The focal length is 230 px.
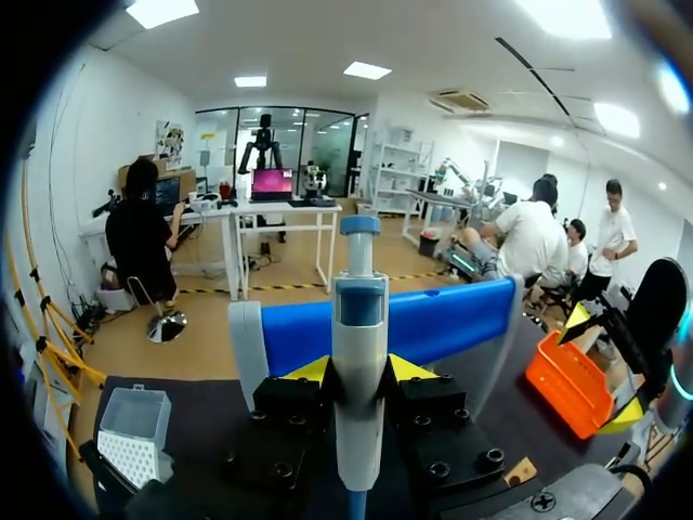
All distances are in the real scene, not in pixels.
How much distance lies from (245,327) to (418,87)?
172.51 inches

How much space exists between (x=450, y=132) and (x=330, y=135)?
9.540 feet

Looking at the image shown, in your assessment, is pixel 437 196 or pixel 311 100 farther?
pixel 311 100

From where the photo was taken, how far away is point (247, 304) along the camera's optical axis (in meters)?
0.131

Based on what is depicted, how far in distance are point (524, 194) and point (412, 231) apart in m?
3.322

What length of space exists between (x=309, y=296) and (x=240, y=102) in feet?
16.098

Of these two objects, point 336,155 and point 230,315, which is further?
point 336,155

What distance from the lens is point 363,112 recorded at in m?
4.395

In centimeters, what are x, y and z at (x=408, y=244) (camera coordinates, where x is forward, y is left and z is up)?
(332.3, -75.8, 38.8)

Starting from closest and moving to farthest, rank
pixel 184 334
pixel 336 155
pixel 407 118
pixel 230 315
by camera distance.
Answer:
pixel 230 315 < pixel 184 334 < pixel 407 118 < pixel 336 155

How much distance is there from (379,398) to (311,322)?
70mm

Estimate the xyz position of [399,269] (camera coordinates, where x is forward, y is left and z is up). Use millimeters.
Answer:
(2553, -467, 15)

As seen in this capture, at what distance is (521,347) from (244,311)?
0.659m

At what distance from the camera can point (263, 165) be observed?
2.413m

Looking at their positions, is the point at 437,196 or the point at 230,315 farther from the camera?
the point at 437,196

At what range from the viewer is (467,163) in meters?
4.912

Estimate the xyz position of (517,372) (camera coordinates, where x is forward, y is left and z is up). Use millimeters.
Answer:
(412, -381, -242)

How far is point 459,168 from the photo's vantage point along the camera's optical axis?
7.702 feet

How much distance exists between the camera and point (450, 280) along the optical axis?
2.488m

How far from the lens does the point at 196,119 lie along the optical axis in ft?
11.143

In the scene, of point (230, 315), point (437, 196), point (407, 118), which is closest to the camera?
point (230, 315)

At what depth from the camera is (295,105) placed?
4188mm

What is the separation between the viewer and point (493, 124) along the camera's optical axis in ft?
10.931
